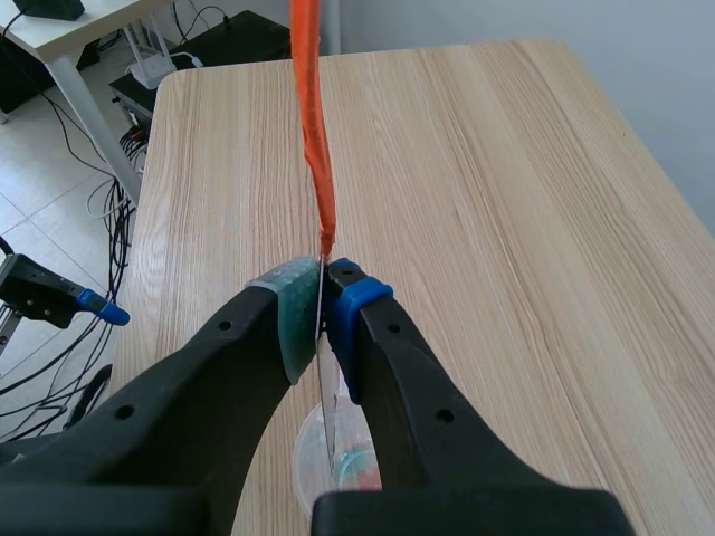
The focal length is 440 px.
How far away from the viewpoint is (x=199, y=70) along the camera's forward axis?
0.62 m

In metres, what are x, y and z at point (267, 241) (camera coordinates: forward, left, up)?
(0.454, 0.101, 0.025)

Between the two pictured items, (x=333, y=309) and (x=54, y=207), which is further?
(x=54, y=207)

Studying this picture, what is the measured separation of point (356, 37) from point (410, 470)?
4.649ft

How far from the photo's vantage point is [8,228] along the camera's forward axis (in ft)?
4.72

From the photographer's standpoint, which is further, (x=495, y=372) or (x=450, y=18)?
(x=450, y=18)

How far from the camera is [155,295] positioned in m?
0.42

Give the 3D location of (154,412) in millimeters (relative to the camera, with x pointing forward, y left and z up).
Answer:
(63, 31, -22)

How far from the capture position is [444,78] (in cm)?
60.4

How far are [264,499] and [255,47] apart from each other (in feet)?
3.60

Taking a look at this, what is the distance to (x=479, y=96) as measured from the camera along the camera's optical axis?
1.908ft

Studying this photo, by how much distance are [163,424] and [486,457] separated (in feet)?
0.15

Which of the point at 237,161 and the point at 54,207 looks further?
the point at 54,207

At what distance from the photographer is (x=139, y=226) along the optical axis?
466 millimetres

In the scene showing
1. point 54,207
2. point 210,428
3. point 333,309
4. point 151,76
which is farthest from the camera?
point 54,207

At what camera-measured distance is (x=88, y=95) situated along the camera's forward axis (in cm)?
76.1

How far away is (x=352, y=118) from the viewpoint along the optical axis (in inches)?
21.99

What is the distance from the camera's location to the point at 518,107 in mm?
570

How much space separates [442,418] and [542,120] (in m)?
0.57

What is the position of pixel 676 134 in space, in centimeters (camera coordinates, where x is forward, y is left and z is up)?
(82.6, -59.8, 25.2)

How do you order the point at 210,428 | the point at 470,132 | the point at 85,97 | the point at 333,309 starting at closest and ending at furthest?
the point at 210,428
the point at 333,309
the point at 470,132
the point at 85,97

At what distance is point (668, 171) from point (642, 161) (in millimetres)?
467

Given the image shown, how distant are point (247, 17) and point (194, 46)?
18.3 cm
